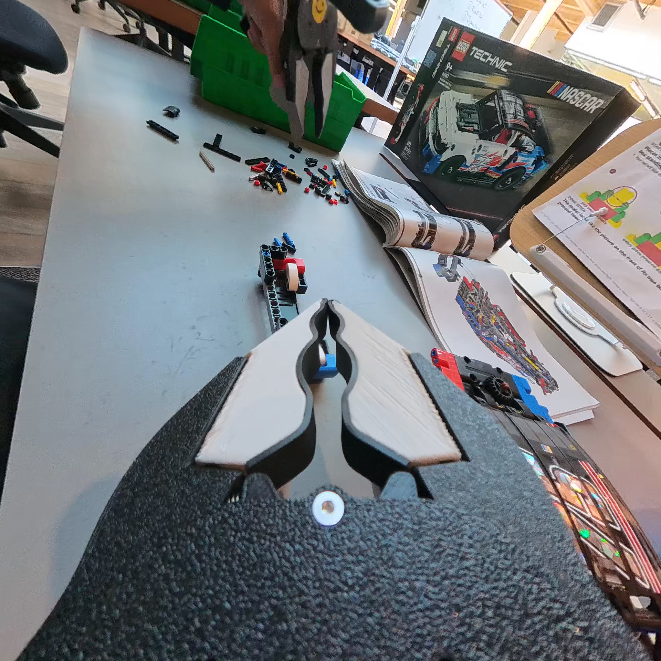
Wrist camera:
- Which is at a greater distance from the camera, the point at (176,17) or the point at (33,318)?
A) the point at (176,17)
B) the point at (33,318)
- A
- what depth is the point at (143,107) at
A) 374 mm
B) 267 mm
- A
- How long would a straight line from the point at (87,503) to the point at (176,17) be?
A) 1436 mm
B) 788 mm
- B
